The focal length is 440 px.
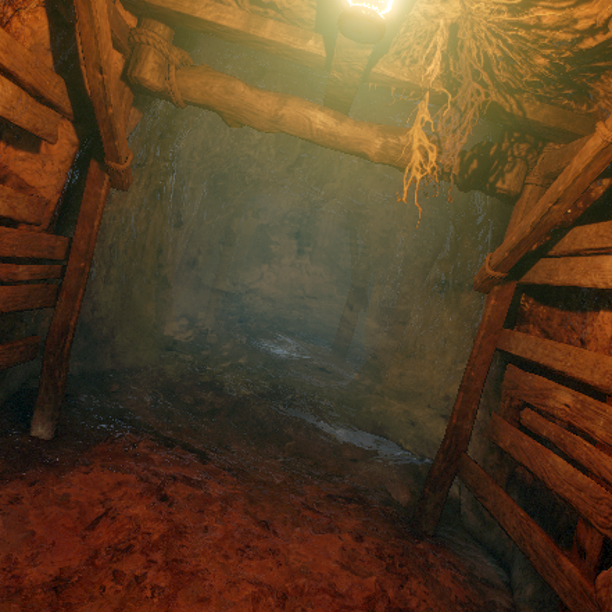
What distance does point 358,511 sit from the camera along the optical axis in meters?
4.57

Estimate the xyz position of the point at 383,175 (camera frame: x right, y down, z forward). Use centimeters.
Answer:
(142, -239, 835)

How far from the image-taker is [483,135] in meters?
5.68

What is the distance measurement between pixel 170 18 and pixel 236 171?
24.3 ft

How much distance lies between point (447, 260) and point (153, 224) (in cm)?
502

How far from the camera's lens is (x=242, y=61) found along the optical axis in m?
5.43

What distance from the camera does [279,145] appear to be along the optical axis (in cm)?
804

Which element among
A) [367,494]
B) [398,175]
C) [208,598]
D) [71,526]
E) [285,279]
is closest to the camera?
[208,598]

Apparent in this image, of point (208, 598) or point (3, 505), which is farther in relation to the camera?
point (3, 505)

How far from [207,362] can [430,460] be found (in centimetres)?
490

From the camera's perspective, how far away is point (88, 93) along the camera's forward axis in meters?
4.12

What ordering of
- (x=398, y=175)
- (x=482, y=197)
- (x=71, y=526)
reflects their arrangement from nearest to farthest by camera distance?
(x=71, y=526)
(x=482, y=197)
(x=398, y=175)

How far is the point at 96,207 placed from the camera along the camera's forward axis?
4372mm

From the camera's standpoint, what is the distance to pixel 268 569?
137 inches

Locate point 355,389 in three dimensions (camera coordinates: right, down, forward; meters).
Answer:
(1.08, 1.84, 9.72)

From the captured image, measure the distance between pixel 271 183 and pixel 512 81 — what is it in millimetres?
8313

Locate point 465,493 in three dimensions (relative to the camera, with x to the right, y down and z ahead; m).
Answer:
(2.00, 2.37, 5.55)

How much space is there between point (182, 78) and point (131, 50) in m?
0.50

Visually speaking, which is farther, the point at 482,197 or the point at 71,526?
the point at 482,197

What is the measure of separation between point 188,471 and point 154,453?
0.45m

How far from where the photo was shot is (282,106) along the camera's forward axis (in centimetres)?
443

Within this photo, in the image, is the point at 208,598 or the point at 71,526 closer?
the point at 208,598

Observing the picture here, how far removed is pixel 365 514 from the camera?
4.54 meters
